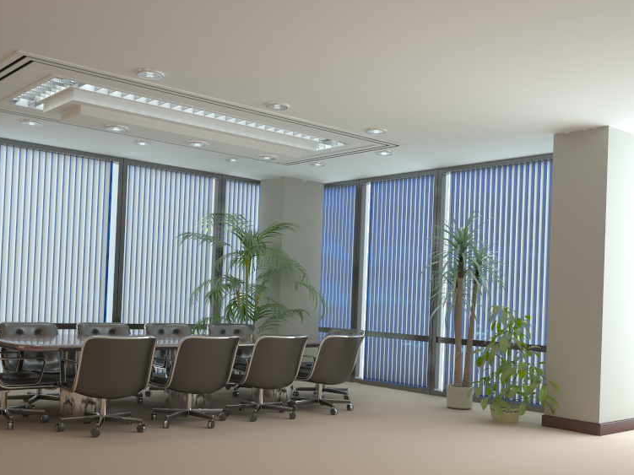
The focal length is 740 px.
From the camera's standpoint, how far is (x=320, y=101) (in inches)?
273

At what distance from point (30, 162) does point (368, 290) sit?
197 inches

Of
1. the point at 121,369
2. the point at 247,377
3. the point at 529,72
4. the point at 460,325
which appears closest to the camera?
the point at 529,72

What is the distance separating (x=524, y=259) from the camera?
9.14m

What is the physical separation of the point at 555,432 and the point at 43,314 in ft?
20.9

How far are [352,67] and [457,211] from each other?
178 inches

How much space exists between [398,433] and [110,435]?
2602 millimetres

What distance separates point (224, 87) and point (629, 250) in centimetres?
438

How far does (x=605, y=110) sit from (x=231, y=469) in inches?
181

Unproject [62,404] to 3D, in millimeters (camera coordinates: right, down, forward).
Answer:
(-2412, 1586, 6969)

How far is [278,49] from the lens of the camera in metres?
5.53

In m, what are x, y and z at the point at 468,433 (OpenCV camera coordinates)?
(1.45, 1.87, 7.02)

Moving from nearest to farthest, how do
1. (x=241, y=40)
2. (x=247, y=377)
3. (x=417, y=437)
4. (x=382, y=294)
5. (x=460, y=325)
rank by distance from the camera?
(x=241, y=40) → (x=417, y=437) → (x=247, y=377) → (x=460, y=325) → (x=382, y=294)

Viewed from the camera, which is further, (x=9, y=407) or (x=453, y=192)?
(x=453, y=192)

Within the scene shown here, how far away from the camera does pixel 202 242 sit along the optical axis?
33.9 ft

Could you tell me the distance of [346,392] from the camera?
8929mm

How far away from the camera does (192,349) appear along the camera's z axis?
6.64 metres

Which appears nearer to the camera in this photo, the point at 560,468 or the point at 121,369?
the point at 560,468

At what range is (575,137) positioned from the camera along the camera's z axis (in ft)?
25.2

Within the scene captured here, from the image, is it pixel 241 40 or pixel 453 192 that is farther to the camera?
pixel 453 192

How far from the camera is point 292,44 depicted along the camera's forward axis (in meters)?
5.42

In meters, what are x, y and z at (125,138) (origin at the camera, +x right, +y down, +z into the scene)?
(-2.28, -1.17, 8.94)

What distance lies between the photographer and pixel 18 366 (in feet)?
23.8
